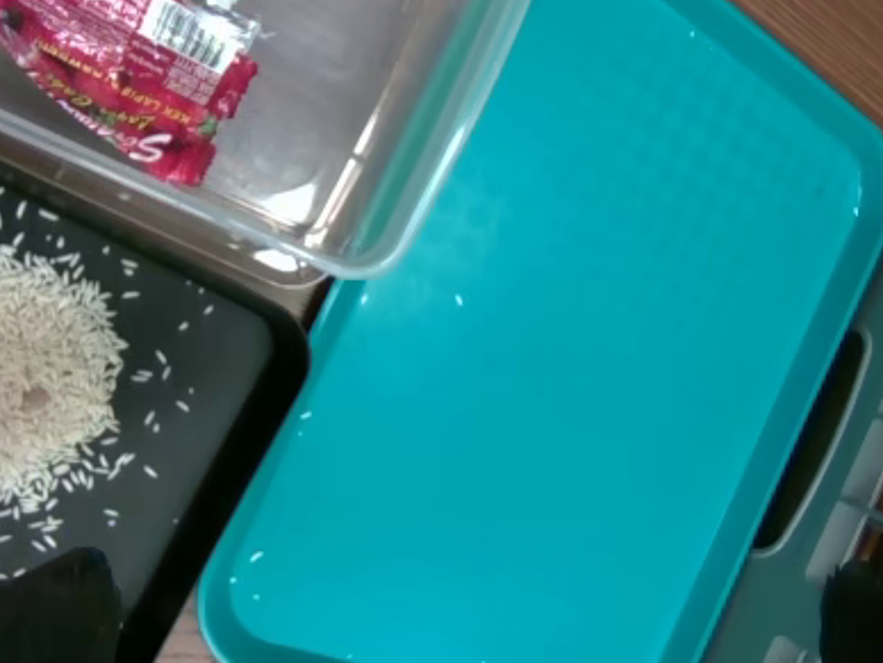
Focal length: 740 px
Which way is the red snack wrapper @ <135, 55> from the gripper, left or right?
With respect to the fingers, the red snack wrapper @ <135, 55> is located on the left.
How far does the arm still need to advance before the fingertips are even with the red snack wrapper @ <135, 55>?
The approach depth from the fingertips to the red snack wrapper @ <135, 55> is about 21.6 cm.
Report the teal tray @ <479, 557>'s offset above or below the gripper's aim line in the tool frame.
The up/down move of the end effector in its own frame that lines it up with the teal tray @ <479, 557> is 21.5 cm down.
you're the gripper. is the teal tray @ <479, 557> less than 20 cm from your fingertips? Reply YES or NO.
NO
